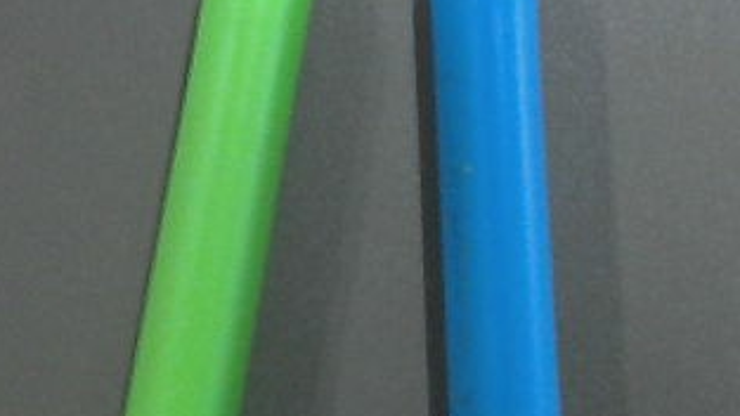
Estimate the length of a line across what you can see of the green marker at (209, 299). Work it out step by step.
Physical span ≈ 1.5 cm
Endpoints: (147, 289), (259, 308)
Span in the image = sqrt((259 - 147)^2 + (308 - 289)^2) = 114 px
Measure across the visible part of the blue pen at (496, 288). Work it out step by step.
Physical span ≈ 1.5 cm
Endpoints: (443, 290), (552, 286)
Span in the image = sqrt((552 - 443)^2 + (290 - 286)^2) = 109 px
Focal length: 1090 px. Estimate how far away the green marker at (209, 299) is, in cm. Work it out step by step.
Distance from the camera = focal length * physical span / span in the image = 1090 * 1.5 / 114 = 14.3 cm
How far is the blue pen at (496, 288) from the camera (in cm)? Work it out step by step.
Distance from the camera = focal length * physical span / span in the image = 1090 * 1.5 / 109 = 15.0 cm
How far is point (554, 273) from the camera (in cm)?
16.0
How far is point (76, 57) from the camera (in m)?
0.16
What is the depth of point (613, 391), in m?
0.16
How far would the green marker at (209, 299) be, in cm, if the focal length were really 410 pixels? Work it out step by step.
Distance from the camera = focal length * physical span / span in the image = 410 * 1.5 / 114 = 5.4 cm
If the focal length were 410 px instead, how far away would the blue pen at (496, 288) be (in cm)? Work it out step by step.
Distance from the camera = focal length * physical span / span in the image = 410 * 1.5 / 109 = 5.6 cm
